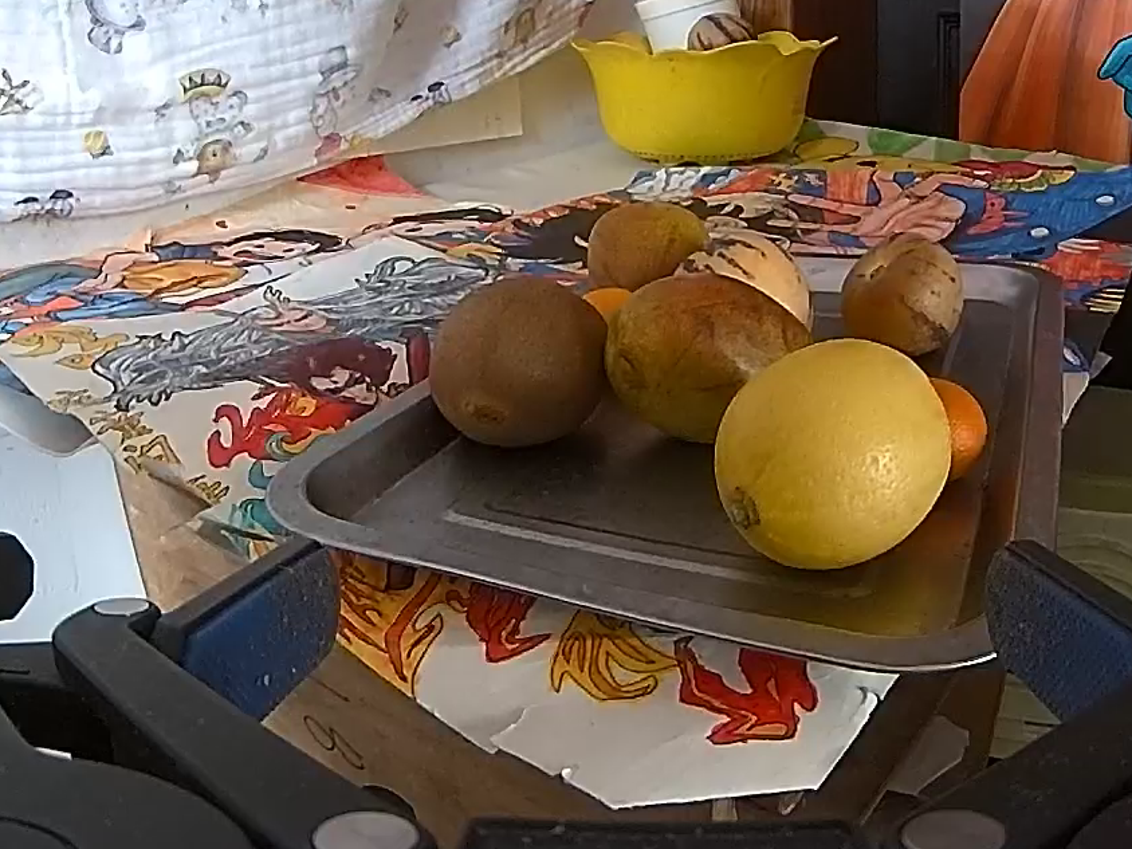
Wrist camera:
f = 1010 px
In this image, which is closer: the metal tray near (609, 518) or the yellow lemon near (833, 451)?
The yellow lemon is nearer the lens.
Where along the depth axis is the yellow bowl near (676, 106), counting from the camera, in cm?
I'd say 76.9 centimeters.
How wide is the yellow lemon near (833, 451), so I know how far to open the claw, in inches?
The yellow lemon near (833, 451): about 2.2 inches.
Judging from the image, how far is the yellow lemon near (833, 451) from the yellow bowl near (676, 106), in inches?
Around 22.8 inches, point to point.
